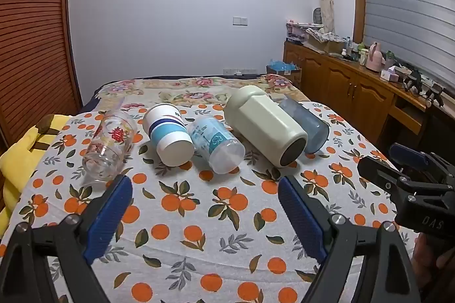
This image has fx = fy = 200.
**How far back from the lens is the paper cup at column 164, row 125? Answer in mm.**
288 millimetres.

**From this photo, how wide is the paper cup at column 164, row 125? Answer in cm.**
5.4 centimetres.

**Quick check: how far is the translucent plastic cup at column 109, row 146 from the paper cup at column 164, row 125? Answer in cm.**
8.5 centimetres.

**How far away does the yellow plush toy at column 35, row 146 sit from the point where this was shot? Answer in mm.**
439 millimetres.

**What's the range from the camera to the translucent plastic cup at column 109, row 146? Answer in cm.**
25.1 centimetres.

